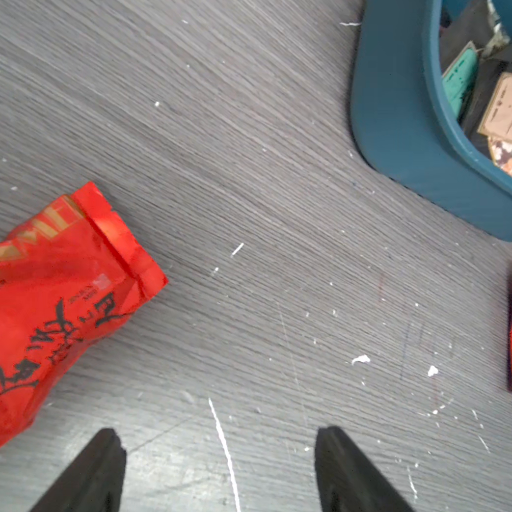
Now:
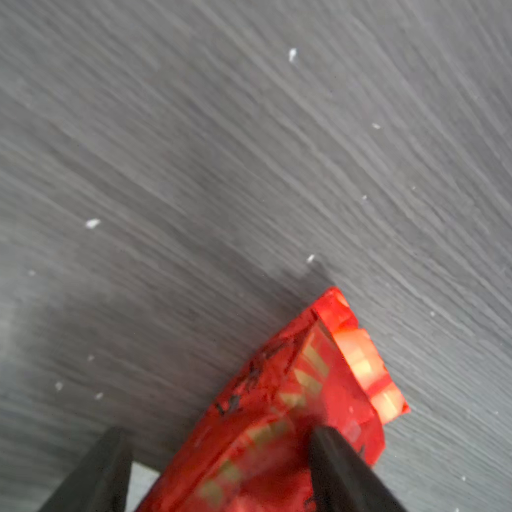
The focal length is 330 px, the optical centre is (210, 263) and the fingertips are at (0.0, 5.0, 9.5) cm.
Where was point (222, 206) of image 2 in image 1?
[83, 65]
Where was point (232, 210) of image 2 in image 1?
[92, 68]
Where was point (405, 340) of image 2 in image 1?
[247, 167]
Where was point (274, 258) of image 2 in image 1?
[129, 102]
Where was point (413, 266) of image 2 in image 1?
[238, 115]
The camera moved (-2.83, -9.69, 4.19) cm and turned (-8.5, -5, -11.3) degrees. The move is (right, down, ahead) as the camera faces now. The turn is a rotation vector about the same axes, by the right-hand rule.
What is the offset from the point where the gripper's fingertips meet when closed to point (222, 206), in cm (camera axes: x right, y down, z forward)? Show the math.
Match in image 1: (83, 65)
Lens distortion: small
Corrected for the turn = (83, 65) rotated by (8.5, 5, 11.3) degrees = (152, -23)
Parallax in y = -23 - 206 = -229 px
Pixels from centre = -23 - 263 = -286 px
Depth = (focal length × move down - pixels from centre × move ahead) / parallax = (330 × (-9.69) - (-286) × 4.19) / (-229) = (-3197.7 - (-1198.34)) / (-229) = -1999.36 / (-229) = 8.7 cm
Right of the camera = (x - centre x) × depth / focal length = (222 - 210) × 8.7 / 330 = 0.3 cm
Down from the camera = (y - centre y) × depth / focal length = (206 - 263) × 8.7 / 330 = -1.5 cm
From the fingertips = (right, down, depth) - fingertips = (0.3, -1.5, 8.7) - (0.0, 5.0, 9.5) = (0.3, -6.5, -0.8) cm
Between the fingers? no
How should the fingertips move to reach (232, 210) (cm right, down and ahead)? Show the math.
Match in image 1: (92, 68)
Lens distortion: small, but non-square pixels can throw off triangulation
Depth by eye ≈ 9.7 cm
Right of the camera = (x - centre x) × depth / focal length = (232 - 210) × 9.7 / 330 = 0.6 cm
Down from the camera = (y - centre y) × depth / focal length = (210 - 263) × 9.7 / 330 = -1.6 cm
From the fingertips = (right, down, depth) - fingertips = (0.6, -1.6, 9.7) - (0.0, 5.0, 9.5) = (0.6, -6.6, 0.2) cm
Between the fingers? no
